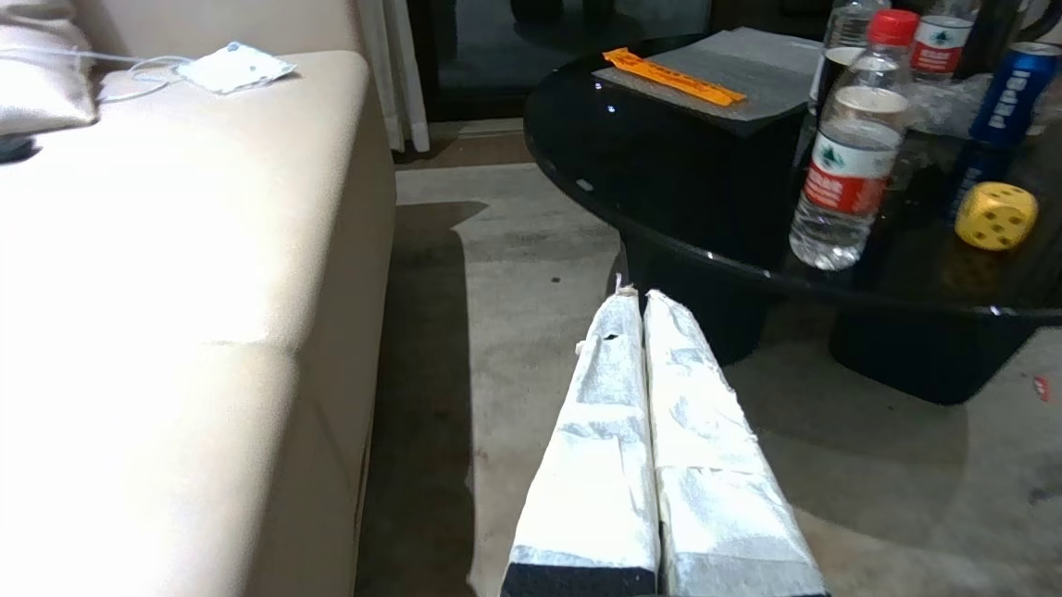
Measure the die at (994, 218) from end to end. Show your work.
Actual size ≈ 6.4 cm
Edge pixels: (980, 247), (1011, 185)
Size in the image = √((1011 - 980)² + (247 - 185)²) = 69 px
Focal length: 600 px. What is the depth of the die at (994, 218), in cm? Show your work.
Distance from the camera = focal length × actual size / size in the image = 600 × 6.4 / 69 = 55.7 cm
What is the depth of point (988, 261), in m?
0.576
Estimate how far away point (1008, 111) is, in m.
0.759
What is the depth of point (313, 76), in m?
0.940
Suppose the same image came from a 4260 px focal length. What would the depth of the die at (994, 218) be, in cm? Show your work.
Distance from the camera = focal length × actual size / size in the image = 4260 × 6.4 / 69 = 395.1 cm
